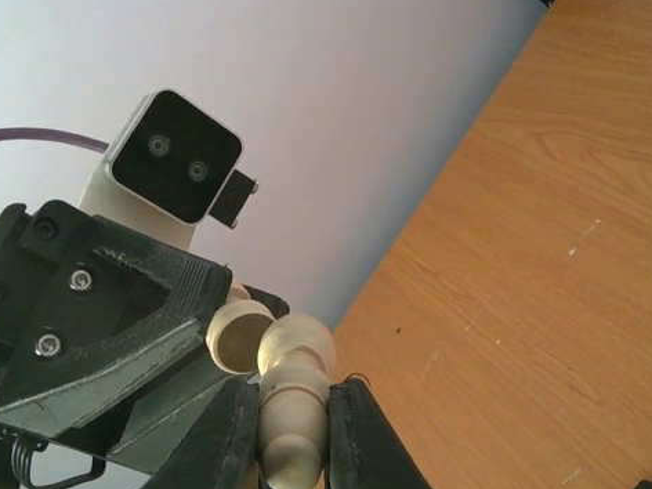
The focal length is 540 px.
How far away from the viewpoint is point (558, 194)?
53.2cm

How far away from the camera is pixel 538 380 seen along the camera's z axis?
47.9 centimetres

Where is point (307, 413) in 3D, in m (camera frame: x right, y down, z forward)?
(-0.003, 0.027, 0.088)

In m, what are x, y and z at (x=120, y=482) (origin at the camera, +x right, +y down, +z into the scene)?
(-0.305, 0.354, 0.799)

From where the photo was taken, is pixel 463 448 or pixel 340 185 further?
pixel 340 185

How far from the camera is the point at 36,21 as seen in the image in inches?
20.27

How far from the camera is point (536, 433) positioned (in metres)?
0.461

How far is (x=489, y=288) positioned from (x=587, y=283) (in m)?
0.100

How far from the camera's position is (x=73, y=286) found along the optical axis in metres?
0.162

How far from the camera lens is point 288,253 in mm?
731

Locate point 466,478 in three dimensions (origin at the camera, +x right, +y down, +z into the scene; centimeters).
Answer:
(12.3, 20.7, 49.7)

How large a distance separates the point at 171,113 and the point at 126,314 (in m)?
0.076

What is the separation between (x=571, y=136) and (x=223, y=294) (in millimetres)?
513

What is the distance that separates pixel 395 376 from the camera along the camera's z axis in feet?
2.004

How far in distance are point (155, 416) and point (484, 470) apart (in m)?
0.402

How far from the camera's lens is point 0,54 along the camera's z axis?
51.6cm

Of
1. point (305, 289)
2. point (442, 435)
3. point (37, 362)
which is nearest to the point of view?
point (37, 362)

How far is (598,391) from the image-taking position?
43.6 centimetres

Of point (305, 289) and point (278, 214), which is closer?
point (278, 214)

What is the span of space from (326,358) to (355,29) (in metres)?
0.596

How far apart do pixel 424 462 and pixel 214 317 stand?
474 millimetres

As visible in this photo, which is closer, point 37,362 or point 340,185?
point 37,362

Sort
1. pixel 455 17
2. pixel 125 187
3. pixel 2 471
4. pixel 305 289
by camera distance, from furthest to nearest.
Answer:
1. pixel 305 289
2. pixel 455 17
3. pixel 2 471
4. pixel 125 187
